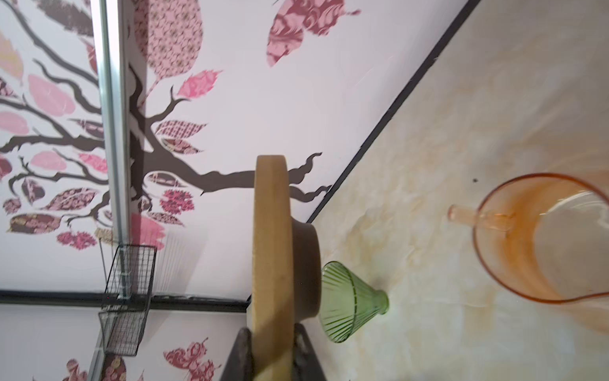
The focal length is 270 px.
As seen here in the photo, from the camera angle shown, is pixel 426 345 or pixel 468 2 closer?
pixel 426 345

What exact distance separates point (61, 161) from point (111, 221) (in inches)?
7.29

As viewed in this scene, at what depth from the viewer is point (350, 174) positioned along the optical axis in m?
0.519

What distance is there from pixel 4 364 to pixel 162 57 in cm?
88.6

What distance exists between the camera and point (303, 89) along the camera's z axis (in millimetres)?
452

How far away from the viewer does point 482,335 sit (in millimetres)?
284

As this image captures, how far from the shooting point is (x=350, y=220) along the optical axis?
49.9 cm

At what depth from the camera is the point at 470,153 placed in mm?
324

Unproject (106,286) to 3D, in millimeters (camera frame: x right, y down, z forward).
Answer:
(-572, 260, 701)

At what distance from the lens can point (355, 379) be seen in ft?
1.384

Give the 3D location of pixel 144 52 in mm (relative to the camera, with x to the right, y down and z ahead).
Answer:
(-232, -187, 356)

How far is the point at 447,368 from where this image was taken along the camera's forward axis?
1.008 feet

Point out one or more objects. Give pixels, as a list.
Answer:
- wooden ring (271, 249)

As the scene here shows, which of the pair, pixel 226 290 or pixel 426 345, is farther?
pixel 226 290

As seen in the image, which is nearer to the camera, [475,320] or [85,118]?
[475,320]

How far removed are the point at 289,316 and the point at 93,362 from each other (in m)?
0.955

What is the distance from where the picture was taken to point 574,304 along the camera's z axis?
0.233 meters

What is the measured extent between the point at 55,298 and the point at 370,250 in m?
0.943
